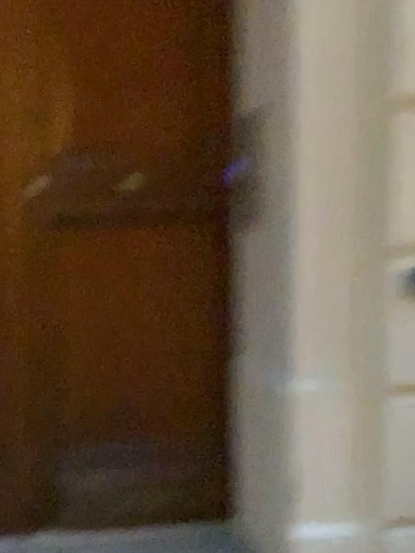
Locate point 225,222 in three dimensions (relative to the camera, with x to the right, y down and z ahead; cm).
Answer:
(5, -16, 348)

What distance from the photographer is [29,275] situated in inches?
131

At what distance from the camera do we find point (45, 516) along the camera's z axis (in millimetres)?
3398

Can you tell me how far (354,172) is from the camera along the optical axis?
2.99 meters

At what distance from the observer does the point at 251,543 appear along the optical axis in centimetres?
333

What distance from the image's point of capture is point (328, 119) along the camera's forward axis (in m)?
2.96

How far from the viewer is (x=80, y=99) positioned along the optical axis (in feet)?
11.0

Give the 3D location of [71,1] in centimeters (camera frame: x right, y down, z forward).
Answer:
(-41, -81, 331)

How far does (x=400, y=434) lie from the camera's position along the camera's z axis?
3057 mm

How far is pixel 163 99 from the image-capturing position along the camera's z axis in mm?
3409

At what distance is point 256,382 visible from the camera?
3.29 metres
